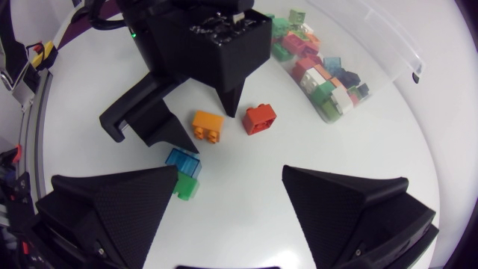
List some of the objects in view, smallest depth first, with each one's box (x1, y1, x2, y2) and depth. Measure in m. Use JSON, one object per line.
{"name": "green toy brick", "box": [173, 172, 199, 201], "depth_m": 0.149}
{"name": "clear plastic bin", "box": [255, 0, 424, 123], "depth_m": 0.158}
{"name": "blue translucent toy brick", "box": [165, 149, 202, 179], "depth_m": 0.160}
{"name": "blue translucent toy brick", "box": [323, 58, 341, 76], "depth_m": 0.178}
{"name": "orange toy brick", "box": [192, 111, 224, 143], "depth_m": 0.181}
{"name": "green toy brick", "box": [289, 9, 305, 25], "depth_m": 0.186}
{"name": "white toy brick", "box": [332, 86, 353, 114], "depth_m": 0.190}
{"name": "orange toy brick", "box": [243, 104, 276, 135], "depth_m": 0.190}
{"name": "red toy brick", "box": [300, 41, 319, 58], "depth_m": 0.198}
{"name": "green toy brick", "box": [320, 99, 341, 122], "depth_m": 0.219}
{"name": "red toy brick", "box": [282, 34, 305, 55], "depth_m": 0.223}
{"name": "green toy brick", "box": [272, 18, 290, 38], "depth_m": 0.225}
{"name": "white toy brick", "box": [300, 68, 326, 94], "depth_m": 0.227}
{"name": "red toy brick", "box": [291, 58, 317, 83], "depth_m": 0.228}
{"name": "green toy brick", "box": [271, 43, 294, 62], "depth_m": 0.261}

